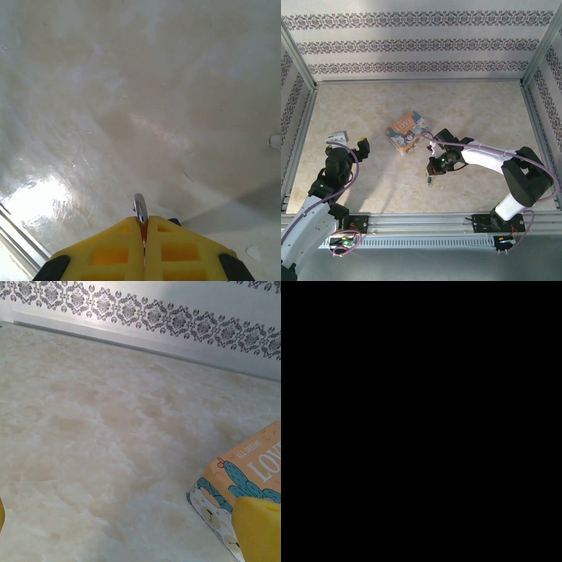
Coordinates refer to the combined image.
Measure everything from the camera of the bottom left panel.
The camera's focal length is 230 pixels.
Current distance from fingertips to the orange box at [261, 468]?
About 0.238 m.
